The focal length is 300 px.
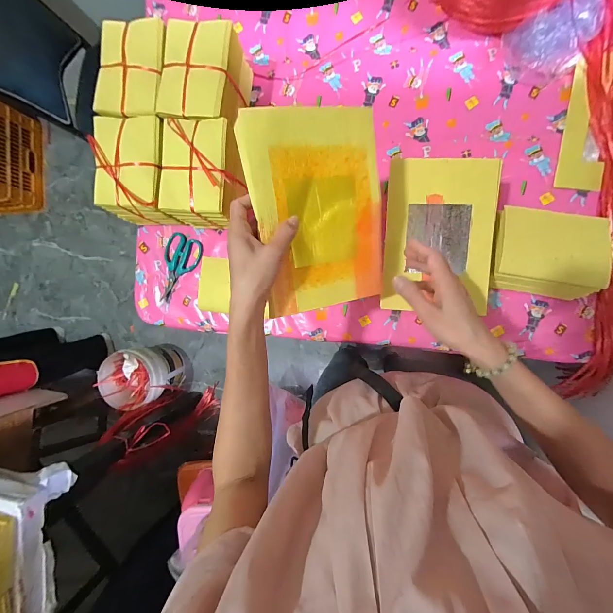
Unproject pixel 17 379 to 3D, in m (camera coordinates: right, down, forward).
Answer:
(-1.050, 0.264, 1.097)

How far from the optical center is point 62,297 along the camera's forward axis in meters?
1.521

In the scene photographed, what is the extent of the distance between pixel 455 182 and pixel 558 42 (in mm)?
299

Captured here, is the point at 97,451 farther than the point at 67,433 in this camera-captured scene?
No

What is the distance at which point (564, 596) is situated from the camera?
0.154m

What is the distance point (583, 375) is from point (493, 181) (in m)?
0.410

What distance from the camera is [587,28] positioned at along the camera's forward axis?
1.614ft

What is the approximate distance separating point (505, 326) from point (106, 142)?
2.648ft

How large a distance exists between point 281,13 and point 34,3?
804 mm

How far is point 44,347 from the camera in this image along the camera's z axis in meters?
1.453

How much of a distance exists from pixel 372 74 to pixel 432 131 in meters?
0.166

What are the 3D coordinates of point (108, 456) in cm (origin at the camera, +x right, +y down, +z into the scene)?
(-86.3, 65.3, 131.7)

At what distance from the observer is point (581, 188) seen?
54.2cm

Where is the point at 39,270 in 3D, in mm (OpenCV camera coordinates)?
(-1306, -177, 1478)

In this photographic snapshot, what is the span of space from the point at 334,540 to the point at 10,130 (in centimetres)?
190.6

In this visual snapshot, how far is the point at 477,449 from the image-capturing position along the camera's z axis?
266mm

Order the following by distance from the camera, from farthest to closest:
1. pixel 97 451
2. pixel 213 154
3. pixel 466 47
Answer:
pixel 97 451 > pixel 466 47 > pixel 213 154

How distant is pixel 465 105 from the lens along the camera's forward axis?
0.570m

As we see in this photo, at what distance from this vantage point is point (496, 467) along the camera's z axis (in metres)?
0.233

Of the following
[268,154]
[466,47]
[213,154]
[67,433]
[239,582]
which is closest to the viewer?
[239,582]

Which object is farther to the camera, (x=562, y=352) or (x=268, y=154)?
(x=562, y=352)

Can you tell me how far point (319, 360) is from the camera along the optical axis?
1.364 meters
